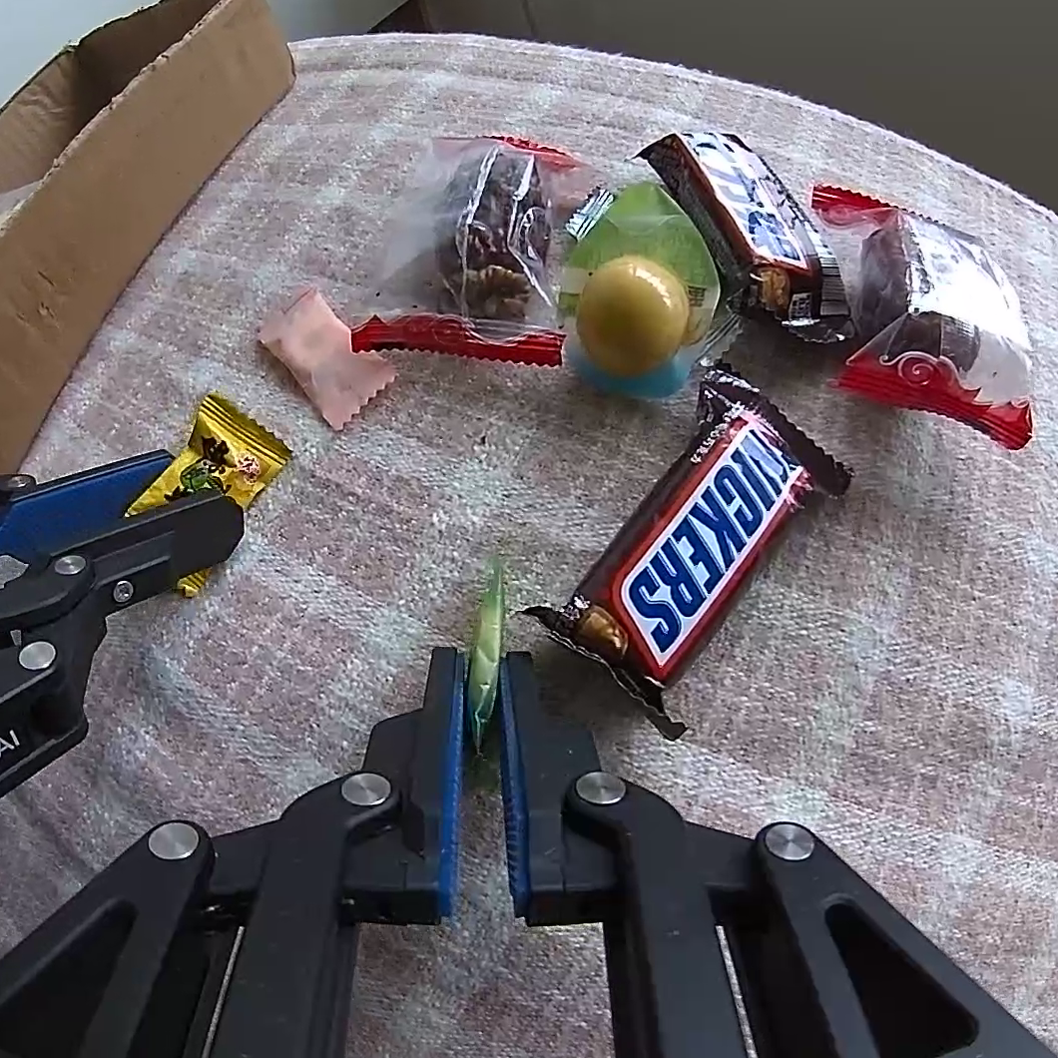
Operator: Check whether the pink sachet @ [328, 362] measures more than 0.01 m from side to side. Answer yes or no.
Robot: Yes.
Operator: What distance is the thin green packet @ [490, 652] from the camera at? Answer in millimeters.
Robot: 117 mm.
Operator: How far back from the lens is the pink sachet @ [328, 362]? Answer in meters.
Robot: 0.158 m.
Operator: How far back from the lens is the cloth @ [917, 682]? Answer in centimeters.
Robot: 10.6 cm.
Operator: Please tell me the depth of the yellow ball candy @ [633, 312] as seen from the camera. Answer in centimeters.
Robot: 12.6 cm.
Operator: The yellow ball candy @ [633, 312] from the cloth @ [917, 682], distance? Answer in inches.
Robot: 4.1 in.
